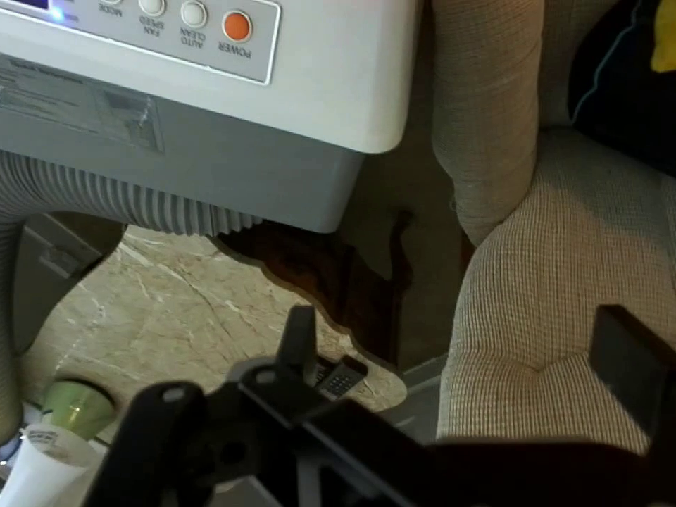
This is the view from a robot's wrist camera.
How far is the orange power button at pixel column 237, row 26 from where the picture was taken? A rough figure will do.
~321 mm
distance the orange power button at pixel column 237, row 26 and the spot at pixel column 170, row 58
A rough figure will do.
~49 mm
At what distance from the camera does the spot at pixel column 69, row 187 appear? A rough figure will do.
~651 mm
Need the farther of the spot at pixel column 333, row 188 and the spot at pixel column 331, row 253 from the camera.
the spot at pixel column 331, row 253
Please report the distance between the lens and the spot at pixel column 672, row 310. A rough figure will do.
~591 mm
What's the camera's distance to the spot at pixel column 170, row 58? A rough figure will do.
~333 mm
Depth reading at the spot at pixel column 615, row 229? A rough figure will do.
~650 mm
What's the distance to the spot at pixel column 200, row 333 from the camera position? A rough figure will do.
~924 mm
